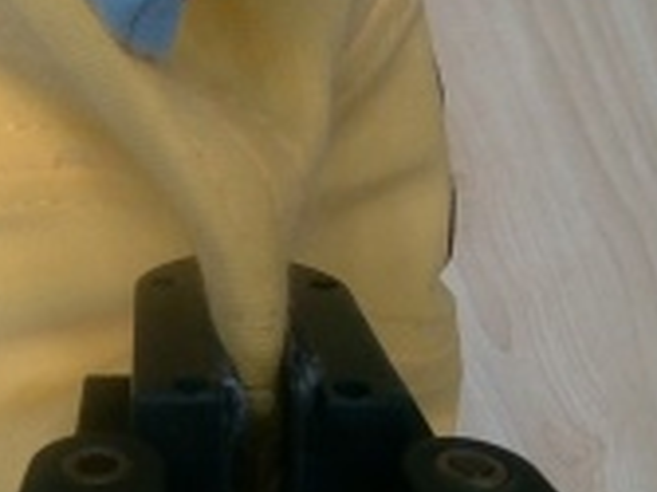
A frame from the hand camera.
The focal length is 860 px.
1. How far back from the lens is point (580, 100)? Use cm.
31.4 cm
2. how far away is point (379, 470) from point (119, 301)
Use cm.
5.6 cm
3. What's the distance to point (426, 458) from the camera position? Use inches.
3.0 in
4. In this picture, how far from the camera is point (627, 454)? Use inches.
12.5 in
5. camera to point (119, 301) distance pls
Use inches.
4.8 in
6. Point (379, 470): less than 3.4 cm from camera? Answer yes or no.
No
